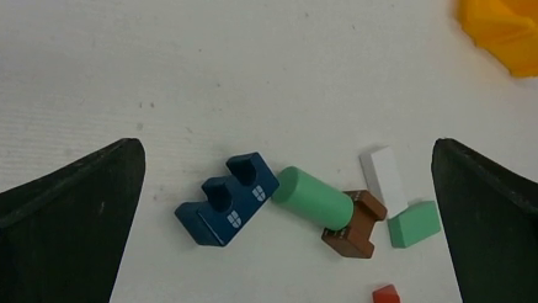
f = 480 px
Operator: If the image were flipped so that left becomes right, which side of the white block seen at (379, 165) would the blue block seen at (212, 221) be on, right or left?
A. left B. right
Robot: B
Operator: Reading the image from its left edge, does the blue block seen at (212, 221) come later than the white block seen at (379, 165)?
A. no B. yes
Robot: A
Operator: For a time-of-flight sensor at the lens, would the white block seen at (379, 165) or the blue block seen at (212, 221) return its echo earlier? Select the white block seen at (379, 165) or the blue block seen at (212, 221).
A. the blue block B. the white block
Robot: A
